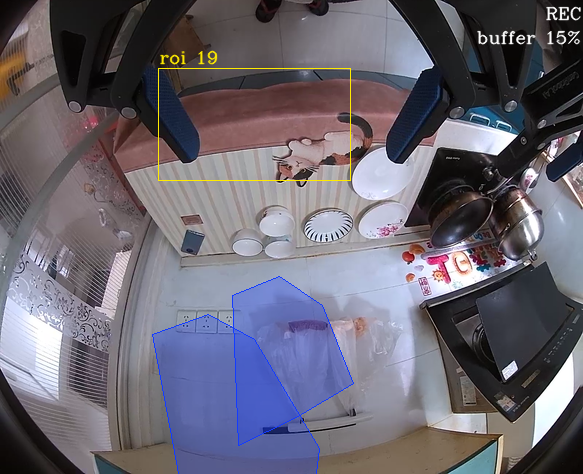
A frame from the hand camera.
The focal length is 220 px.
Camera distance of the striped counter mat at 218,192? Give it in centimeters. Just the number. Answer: 67.0
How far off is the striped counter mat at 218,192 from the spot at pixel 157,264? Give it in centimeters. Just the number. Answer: 41.1
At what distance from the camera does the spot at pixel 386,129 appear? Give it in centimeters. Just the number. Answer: 53.7
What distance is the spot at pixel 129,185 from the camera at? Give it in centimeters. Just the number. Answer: 69.8
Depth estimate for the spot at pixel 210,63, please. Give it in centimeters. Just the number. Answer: 93.2
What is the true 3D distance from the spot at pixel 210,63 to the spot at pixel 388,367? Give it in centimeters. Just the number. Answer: 159.8
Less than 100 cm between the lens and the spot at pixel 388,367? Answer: Yes.
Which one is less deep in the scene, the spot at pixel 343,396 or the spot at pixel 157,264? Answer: spot at pixel 343,396
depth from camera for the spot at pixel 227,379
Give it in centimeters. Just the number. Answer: 60.5
